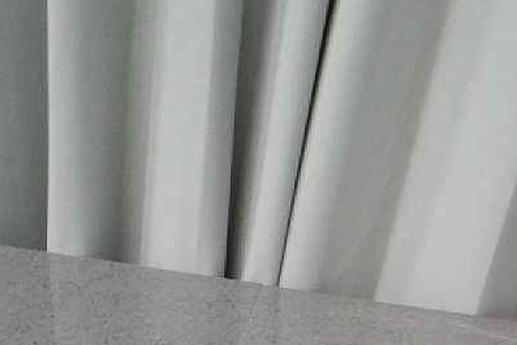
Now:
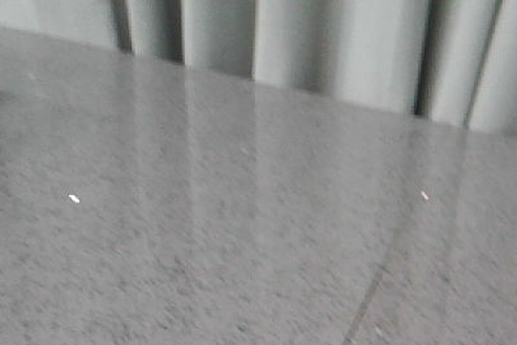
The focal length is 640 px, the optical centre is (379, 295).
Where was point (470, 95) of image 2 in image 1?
[279, 258]
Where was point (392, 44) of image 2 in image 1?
[196, 215]
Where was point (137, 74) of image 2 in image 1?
out of view
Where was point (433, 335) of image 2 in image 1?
out of view
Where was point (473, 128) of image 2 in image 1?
[284, 288]
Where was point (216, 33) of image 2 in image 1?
[5, 206]
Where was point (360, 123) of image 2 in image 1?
[166, 294]
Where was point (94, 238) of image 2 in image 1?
out of view
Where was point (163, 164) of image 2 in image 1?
out of view
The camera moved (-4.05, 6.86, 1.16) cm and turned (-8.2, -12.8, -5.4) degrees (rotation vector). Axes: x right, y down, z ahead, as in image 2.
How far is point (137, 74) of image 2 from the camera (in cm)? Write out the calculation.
Same point in image 1: out of view, so can't triangulate
Estimated depth ≈ 68.4 cm
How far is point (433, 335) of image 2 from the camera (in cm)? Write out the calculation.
Same point in image 1: out of view, so can't triangulate
Estimated depth ≈ 36.6 cm
